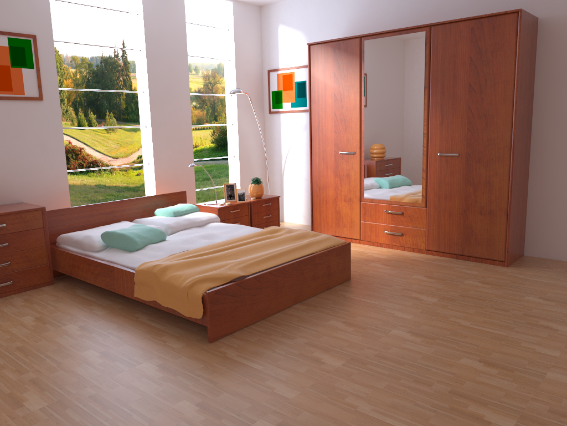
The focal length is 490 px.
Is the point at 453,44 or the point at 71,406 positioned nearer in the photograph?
the point at 71,406

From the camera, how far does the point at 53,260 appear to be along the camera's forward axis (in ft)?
12.8

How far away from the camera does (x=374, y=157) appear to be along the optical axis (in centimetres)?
465

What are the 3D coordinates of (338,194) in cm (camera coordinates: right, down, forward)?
(55, -18, 499)

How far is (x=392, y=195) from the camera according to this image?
4.58m

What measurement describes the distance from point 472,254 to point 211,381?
272 centimetres

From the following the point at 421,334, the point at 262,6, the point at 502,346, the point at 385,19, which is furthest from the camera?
the point at 262,6

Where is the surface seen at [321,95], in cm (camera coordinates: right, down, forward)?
(38, -118, 494)

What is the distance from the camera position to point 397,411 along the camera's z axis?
2047 mm

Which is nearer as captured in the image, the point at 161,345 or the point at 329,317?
the point at 161,345

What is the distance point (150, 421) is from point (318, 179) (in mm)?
3445

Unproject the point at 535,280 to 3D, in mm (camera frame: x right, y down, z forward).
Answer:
(1869, 504, 3647)

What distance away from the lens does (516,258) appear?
4.17 meters

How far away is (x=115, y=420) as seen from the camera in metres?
2.04

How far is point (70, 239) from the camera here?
3827mm

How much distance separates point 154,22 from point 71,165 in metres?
2.54

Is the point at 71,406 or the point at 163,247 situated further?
the point at 163,247

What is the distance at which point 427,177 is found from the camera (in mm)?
4341

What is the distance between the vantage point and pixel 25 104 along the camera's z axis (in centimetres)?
397

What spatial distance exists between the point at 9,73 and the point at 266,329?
2.88m

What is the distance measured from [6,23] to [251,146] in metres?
2.86

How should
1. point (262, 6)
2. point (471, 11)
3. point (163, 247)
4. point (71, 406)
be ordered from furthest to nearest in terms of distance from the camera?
point (262, 6) > point (471, 11) > point (163, 247) > point (71, 406)

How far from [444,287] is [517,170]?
3.93 ft
